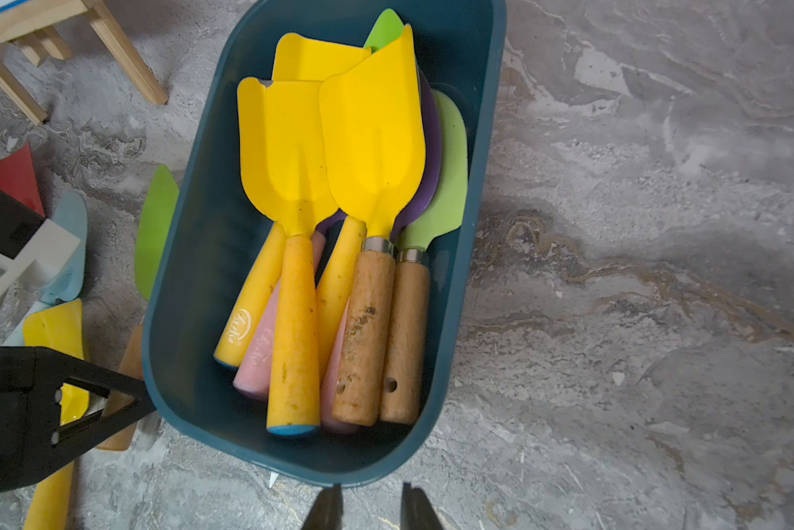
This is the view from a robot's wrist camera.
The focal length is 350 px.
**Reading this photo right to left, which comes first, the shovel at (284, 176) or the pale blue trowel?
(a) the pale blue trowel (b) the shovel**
b

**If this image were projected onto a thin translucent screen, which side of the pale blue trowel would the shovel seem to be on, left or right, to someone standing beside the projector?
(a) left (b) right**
b

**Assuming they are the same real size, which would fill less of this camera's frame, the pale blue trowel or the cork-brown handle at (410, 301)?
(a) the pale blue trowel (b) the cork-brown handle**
a

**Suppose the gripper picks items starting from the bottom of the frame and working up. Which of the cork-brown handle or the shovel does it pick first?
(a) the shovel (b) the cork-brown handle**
b

